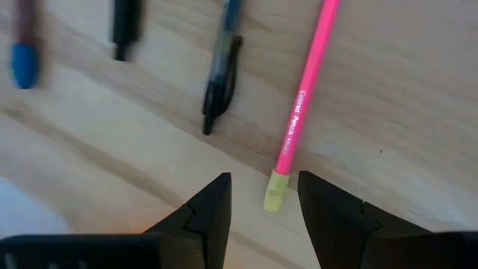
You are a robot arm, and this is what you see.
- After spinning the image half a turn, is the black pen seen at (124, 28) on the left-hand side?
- no
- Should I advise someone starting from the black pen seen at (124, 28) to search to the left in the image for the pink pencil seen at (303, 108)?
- no
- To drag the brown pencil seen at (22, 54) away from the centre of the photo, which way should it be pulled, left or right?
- left
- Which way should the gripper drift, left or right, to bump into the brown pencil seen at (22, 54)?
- left
